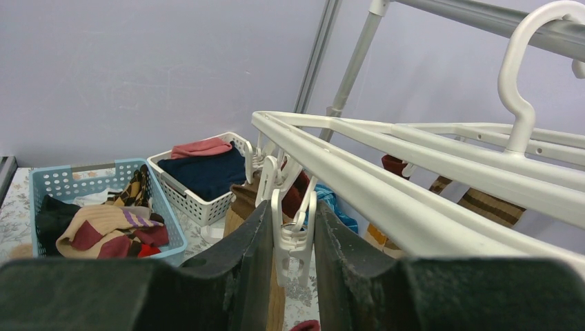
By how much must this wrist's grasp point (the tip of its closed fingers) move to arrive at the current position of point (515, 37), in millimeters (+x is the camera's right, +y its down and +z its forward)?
(155, -110, 57)

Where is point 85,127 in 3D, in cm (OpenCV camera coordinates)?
(-52.0, -10.2, 73.2)

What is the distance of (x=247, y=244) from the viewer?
0.293ft

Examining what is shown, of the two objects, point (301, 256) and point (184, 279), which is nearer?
point (184, 279)

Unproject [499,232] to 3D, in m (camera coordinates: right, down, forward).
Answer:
(0.048, 0.015, 0.070)

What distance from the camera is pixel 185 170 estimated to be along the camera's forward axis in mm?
734

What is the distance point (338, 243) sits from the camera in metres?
0.089

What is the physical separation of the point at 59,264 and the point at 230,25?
0.800m

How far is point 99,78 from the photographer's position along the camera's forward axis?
2.240ft

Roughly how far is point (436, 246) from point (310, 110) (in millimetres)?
880

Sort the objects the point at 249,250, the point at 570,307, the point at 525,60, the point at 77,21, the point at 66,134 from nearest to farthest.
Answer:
1. the point at 570,307
2. the point at 249,250
3. the point at 525,60
4. the point at 77,21
5. the point at 66,134

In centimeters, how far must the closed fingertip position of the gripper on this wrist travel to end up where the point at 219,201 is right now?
54.3

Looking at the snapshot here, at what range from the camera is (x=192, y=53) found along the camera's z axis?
0.735 meters

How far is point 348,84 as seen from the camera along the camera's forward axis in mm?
490

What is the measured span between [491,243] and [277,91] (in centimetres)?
87.7

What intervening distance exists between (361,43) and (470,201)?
0.292m

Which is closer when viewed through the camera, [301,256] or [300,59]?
[301,256]

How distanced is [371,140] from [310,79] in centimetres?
67.8

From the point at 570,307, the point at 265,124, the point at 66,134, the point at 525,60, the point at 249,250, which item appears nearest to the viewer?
the point at 570,307

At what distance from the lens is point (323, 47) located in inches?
33.51

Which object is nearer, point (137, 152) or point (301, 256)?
point (301, 256)

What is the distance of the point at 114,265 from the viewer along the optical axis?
34mm

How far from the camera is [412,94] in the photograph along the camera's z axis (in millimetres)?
632

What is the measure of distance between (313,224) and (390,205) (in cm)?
5.0

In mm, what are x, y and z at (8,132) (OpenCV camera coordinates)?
(-648, -83, 668)

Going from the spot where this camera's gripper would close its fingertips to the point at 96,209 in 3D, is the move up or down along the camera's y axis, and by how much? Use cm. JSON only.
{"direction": "down", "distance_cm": 5.8}

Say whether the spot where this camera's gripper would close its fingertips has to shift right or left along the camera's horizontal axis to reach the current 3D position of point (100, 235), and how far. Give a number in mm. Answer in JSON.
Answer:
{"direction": "left", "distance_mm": 337}
